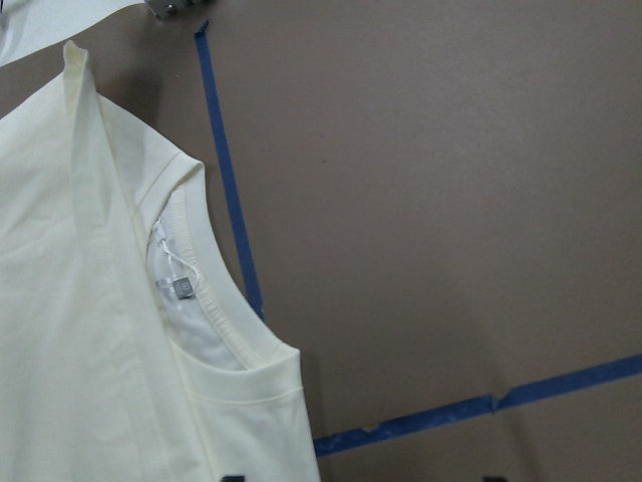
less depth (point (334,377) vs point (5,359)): point (334,377)
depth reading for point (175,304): 33.0 centimeters
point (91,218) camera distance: 36.8 centimeters
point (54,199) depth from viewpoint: 38.5 centimeters
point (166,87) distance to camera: 39.5 centimeters
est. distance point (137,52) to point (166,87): 5.3 centimeters
